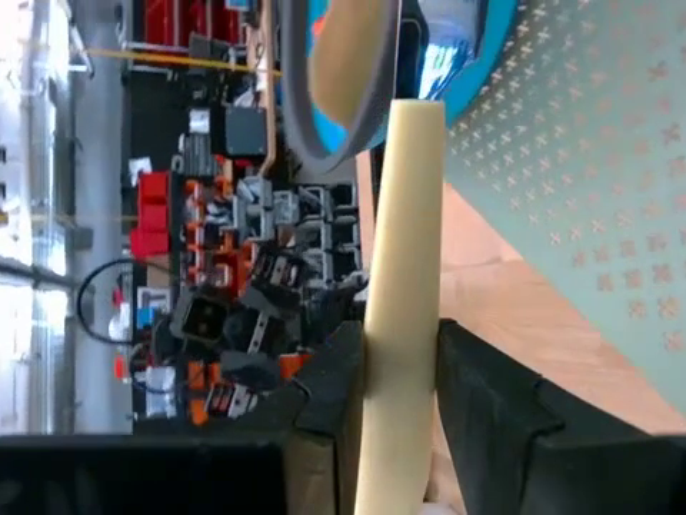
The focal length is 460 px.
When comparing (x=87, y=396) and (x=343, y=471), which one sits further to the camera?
(x=87, y=396)

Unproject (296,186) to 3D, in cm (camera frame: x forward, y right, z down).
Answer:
(232.4, -23.1, -35.4)

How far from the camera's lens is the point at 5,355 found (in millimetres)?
3472

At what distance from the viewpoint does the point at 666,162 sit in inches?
6.01

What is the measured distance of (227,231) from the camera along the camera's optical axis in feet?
7.280

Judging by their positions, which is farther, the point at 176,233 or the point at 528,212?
the point at 176,233

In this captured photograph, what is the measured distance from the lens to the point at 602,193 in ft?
0.583

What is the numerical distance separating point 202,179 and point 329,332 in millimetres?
1803

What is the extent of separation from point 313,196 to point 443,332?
2273 mm

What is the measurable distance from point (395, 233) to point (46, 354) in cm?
489.4

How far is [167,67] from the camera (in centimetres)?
450.2

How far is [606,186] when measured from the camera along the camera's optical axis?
17.6 cm

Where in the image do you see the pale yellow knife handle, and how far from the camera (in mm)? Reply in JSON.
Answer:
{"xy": [400, 272], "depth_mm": 98}

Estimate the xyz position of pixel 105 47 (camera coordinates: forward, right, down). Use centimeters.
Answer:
(466.0, -239.2, -210.5)

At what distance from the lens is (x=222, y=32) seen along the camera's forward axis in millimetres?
4184

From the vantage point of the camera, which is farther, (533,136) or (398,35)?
(533,136)

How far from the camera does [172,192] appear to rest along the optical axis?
6.988 ft

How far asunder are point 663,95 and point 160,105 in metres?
5.053
